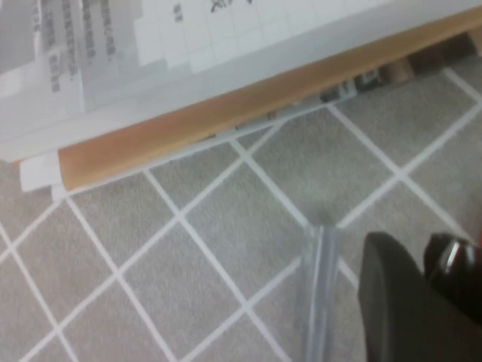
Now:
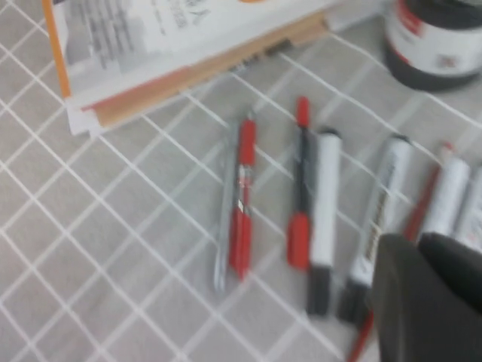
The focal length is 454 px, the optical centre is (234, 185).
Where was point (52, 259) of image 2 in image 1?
out of view
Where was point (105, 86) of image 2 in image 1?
[57, 131]
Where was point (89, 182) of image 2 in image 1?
[45, 288]
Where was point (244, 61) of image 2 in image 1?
[356, 81]
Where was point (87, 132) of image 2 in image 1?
[48, 188]
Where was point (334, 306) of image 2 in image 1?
out of view
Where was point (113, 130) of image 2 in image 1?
[92, 190]
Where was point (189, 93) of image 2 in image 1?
[234, 136]
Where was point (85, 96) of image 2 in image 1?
[21, 146]
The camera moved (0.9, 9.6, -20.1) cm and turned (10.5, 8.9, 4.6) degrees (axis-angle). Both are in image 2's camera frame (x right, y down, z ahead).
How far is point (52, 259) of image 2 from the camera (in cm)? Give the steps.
Same point in image 1: out of view, so can't triangulate
Estimated depth ≈ 36.9 cm
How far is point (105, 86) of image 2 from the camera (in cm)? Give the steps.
Same point in image 1: (57, 131)
Lens distortion: small
Without the rotation = (57, 131) rotated by (-10.5, -8.9, -4.6) degrees = (-30, 232)
Parallax in y = 232 − 86 = 146 px
Pixels from centre = 232 − 185 = 47 px
Depth = (focal length × move down − pixels from centre × move ahead) / parallax = (454 × 9.6 − 47 × (-20.1)) / 146 = (4358.4 − (-944.7)) / 146 = 5303.1 / 146 = 36.3 cm
